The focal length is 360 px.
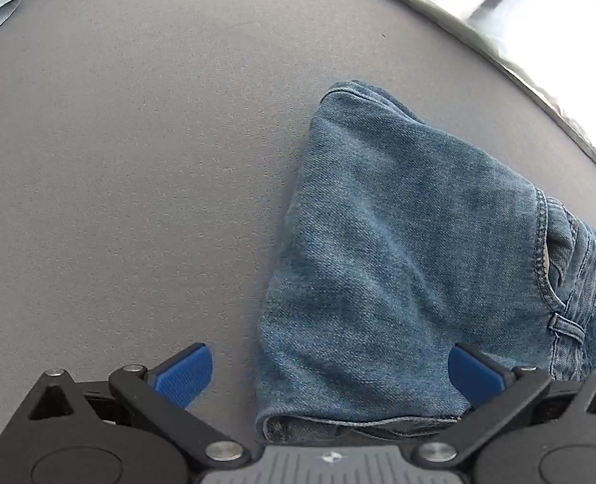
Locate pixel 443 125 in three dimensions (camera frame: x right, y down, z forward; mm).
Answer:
(130, -107, 298)

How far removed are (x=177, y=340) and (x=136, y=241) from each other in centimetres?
6.6

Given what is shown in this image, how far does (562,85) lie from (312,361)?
470 millimetres

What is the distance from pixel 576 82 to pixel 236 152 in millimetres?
440

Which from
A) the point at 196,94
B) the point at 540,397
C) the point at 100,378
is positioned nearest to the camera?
the point at 540,397

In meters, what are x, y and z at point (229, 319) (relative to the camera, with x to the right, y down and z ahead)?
(-0.041, 0.046, 0.211)

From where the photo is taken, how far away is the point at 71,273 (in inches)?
7.65

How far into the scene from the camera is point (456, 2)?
0.346 m

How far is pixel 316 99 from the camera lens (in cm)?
27.1

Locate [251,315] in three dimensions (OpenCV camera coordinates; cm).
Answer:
(-2.8, 4.4, 21.5)

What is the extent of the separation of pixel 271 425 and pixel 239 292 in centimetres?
8.2

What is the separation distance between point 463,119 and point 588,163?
0.767 feet

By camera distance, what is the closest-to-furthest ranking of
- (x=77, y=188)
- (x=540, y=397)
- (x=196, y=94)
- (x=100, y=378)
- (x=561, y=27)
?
(x=540, y=397) → (x=100, y=378) → (x=77, y=188) → (x=196, y=94) → (x=561, y=27)

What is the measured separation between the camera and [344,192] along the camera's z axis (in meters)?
0.212

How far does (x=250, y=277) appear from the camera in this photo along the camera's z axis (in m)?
0.221

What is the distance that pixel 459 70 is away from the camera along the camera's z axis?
1.085 ft

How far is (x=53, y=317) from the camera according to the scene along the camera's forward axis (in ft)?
0.604

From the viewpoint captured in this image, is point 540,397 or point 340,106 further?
point 340,106

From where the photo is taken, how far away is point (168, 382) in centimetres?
10.0

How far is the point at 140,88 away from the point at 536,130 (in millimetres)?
407

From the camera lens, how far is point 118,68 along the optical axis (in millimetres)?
240

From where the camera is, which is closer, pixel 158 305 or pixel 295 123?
pixel 158 305
